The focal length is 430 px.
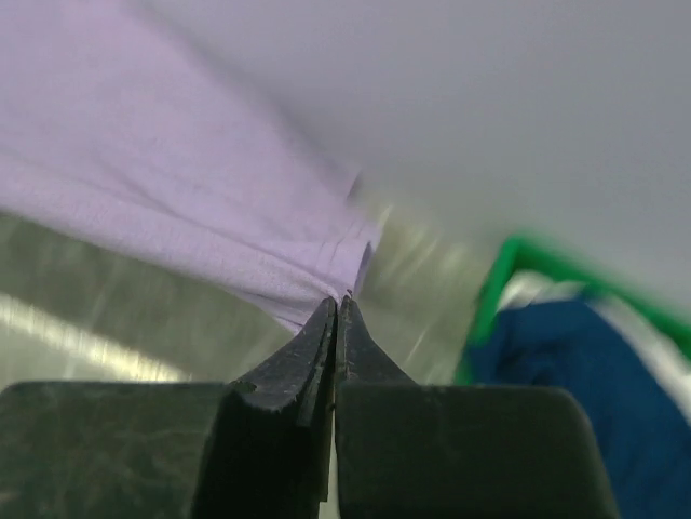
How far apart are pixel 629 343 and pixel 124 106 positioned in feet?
1.716

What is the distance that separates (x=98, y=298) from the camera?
15.22 inches

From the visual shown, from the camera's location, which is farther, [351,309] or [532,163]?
[532,163]

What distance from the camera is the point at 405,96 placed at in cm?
34.0

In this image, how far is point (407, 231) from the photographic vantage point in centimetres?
48.7

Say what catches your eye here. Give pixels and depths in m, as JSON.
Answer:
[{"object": "navy t-shirt", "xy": [572, 368], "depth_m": 0.366}, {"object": "green bin", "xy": [488, 297], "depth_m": 0.414}]

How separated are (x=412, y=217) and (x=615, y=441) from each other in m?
0.273

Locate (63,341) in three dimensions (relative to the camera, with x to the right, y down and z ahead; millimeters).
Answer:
(-253, 73, 365)

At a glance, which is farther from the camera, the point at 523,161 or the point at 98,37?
the point at 98,37

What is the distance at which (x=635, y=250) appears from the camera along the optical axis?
14.94 inches

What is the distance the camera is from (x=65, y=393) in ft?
0.111

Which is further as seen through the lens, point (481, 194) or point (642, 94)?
point (481, 194)

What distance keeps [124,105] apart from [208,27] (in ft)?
0.348

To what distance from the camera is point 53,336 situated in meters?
0.366

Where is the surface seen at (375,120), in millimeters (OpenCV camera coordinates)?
(19, -120, 372)

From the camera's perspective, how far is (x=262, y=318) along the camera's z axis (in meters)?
0.414

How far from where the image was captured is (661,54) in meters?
0.244

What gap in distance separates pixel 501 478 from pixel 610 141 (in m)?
0.338
